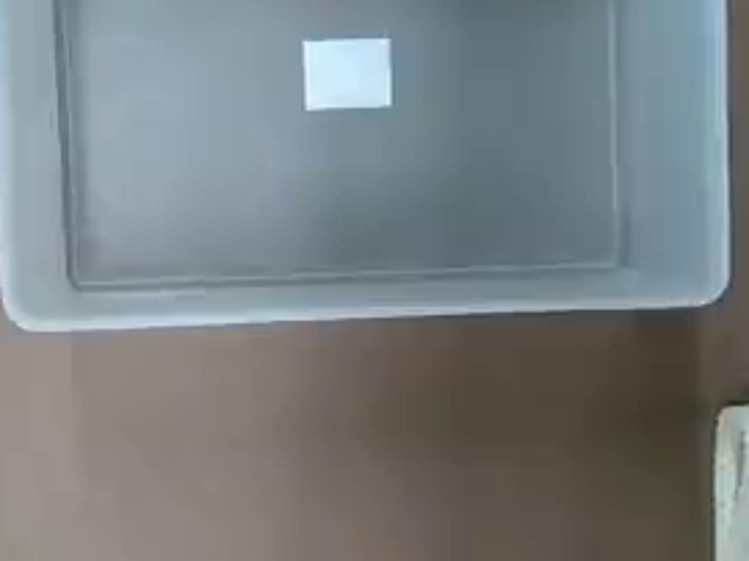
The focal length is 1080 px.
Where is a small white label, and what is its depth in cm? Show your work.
Pixel: (344, 70)
Endpoints: (305, 74), (391, 74)
Span in pixels = 391 - 305 = 86 px
Actual span ≈ 4.5 cm
Depth = focal length · actual span / span in pixels = 1080 · 4.5 / 86 = 56.5 cm
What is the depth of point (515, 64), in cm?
56.4
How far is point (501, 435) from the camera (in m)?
0.576
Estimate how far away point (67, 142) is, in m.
0.565
